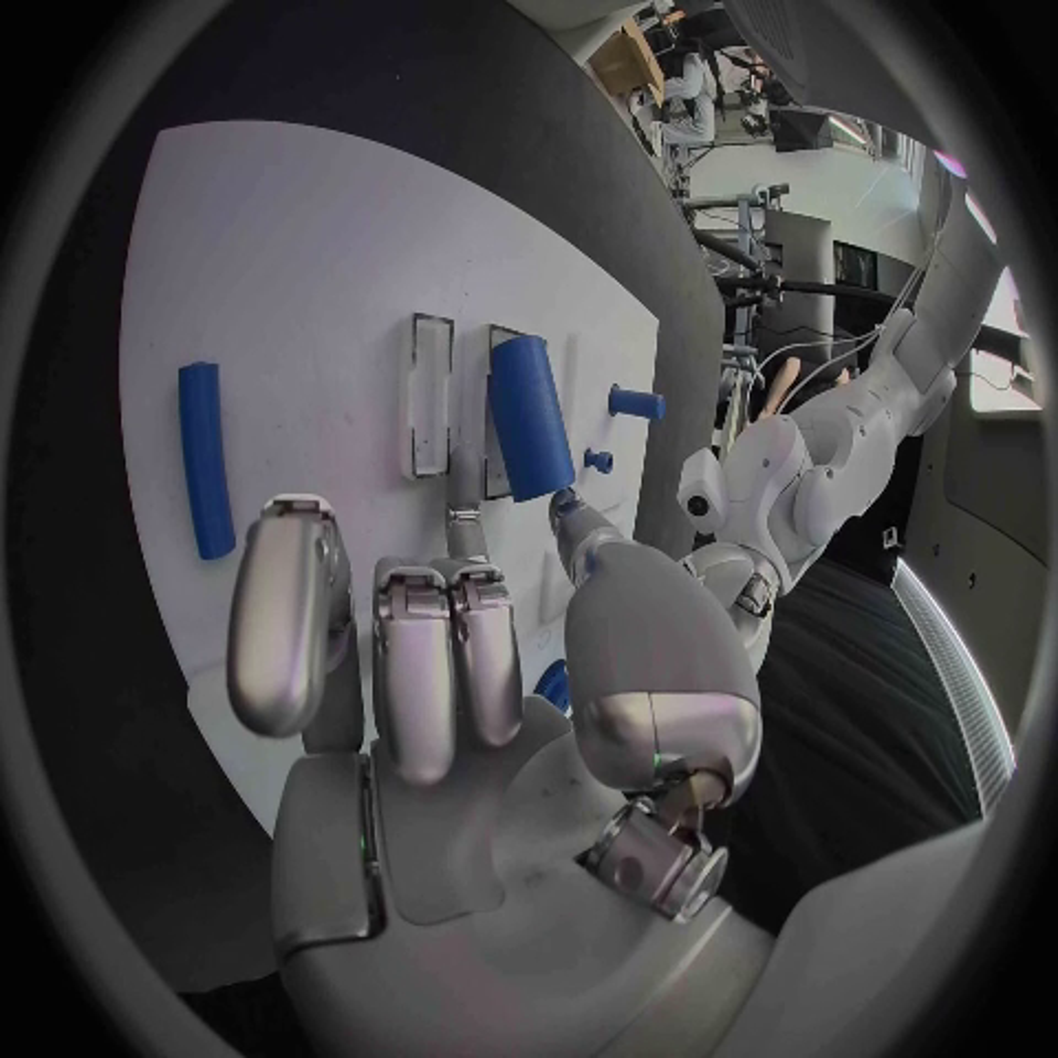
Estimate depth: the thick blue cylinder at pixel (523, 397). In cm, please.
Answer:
about 12 centimeters
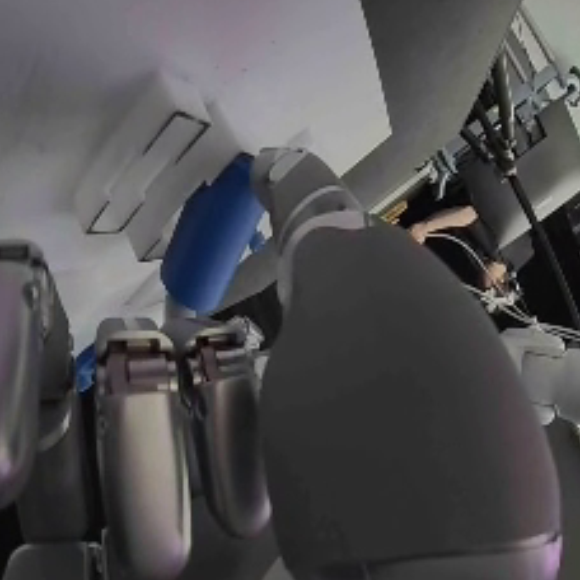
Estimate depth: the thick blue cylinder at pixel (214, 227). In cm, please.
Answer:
about 14 centimeters
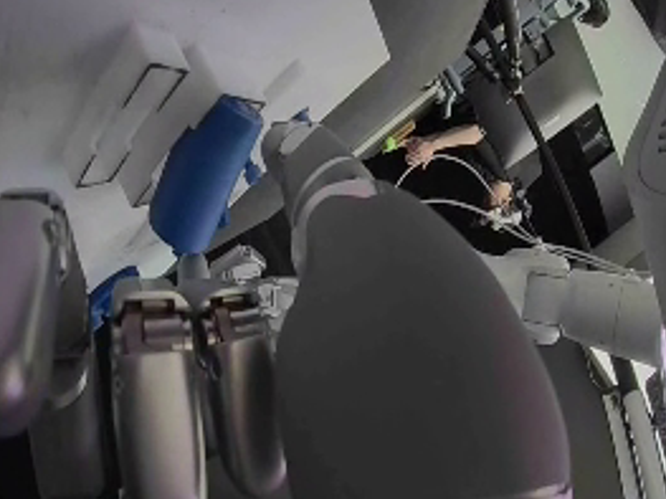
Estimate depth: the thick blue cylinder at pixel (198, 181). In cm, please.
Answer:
about 14 centimeters
